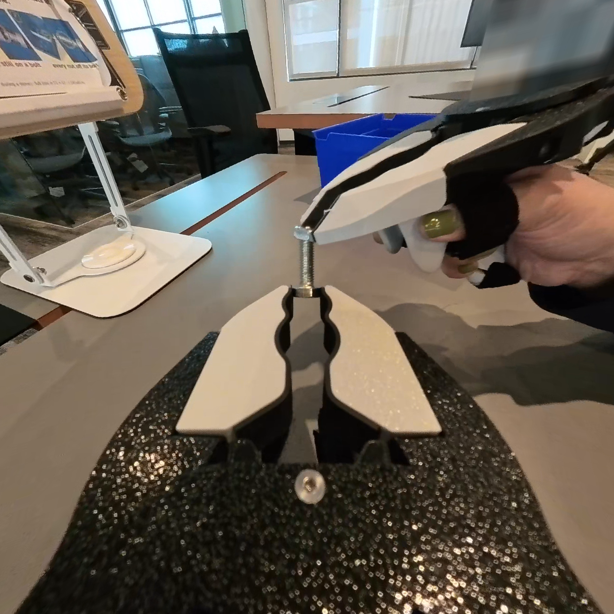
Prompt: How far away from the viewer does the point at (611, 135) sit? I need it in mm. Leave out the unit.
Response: 2447

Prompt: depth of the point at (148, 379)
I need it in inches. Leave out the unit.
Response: 8.1

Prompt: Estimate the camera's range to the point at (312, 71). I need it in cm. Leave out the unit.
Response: 343.5

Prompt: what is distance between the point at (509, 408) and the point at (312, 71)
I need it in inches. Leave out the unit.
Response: 180.0

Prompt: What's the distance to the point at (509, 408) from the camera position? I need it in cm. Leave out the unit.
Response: 17.5

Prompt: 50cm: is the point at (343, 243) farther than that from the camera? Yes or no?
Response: No

